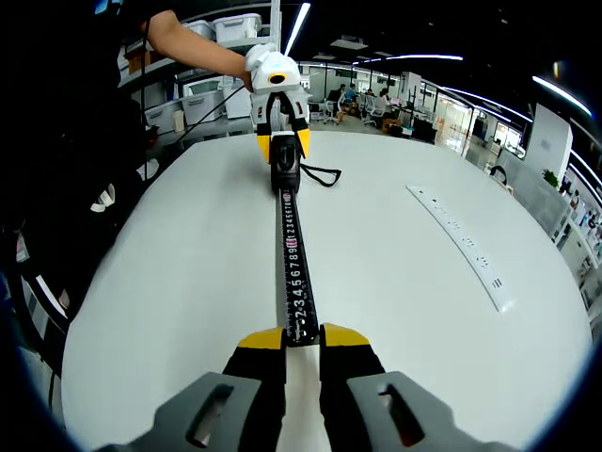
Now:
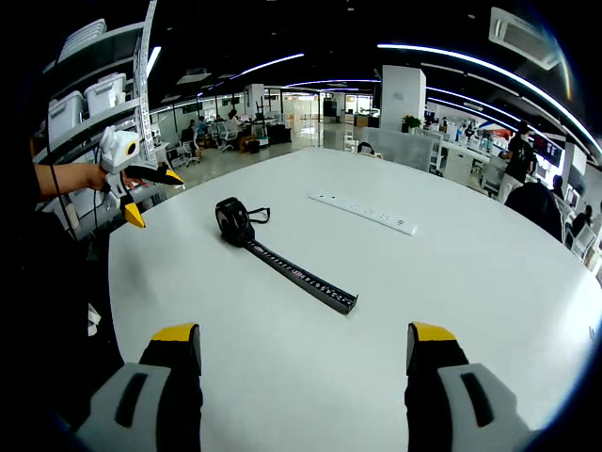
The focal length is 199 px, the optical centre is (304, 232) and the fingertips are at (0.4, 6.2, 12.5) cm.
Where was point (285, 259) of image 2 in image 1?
[299, 222]
